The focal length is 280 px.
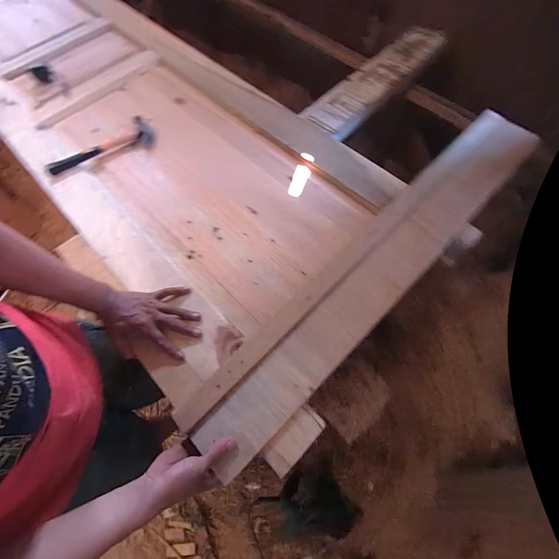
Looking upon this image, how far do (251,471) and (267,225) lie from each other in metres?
1.006

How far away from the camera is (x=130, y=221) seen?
651 mm

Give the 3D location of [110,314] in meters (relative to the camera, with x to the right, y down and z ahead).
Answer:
(-0.297, 0.062, 0.497)

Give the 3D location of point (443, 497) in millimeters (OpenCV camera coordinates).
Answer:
(492, 656, 848)

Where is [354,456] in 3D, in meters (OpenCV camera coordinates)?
(0.255, 0.604, 0.964)

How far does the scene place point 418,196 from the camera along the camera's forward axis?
62.3 cm

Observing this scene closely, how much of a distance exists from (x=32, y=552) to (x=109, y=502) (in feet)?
0.259

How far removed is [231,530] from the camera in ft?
3.532

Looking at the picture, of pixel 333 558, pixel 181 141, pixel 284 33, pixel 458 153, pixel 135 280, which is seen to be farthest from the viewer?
pixel 284 33

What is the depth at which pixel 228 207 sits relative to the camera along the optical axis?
649mm

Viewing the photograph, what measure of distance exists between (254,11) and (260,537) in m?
2.327

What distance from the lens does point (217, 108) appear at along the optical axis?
84.6cm

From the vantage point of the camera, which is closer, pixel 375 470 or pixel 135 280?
pixel 135 280

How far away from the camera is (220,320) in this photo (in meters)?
0.540

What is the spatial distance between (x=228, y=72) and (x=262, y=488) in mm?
1462

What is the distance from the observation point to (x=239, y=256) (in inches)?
23.48

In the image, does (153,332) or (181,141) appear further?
(181,141)

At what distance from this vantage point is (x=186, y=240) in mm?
625

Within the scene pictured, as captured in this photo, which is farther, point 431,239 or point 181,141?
point 181,141

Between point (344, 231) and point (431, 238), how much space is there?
0.596 ft

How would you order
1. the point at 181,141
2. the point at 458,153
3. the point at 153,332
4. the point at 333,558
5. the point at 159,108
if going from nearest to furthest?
the point at 153,332 < the point at 458,153 < the point at 181,141 < the point at 159,108 < the point at 333,558

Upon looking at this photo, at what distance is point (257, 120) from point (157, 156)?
0.989 ft

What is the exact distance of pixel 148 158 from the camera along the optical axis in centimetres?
73.8
